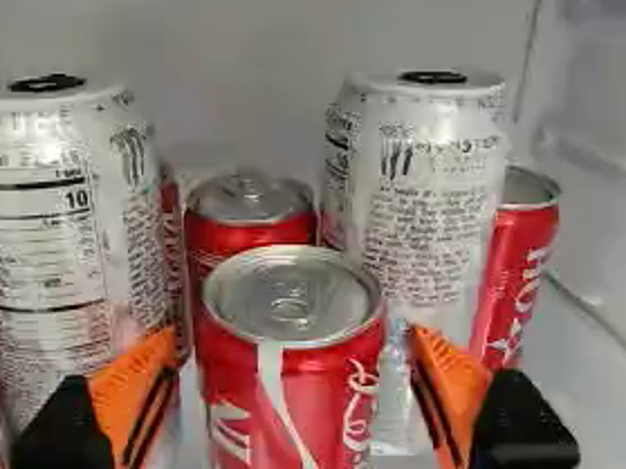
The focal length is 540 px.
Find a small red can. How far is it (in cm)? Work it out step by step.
Location: (243, 207)
Opposite edges: (188, 250), (306, 186)
Apparent size = √((306 - 188)² + (250 - 186)²) = 134 px
True size ≈ 5.6 cm
Depth = focal length × true size / apparent size = 540 × 5.6 / 134 = 22.6 cm
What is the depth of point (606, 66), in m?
0.30
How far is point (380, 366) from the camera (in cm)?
20.8
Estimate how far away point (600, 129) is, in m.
0.30
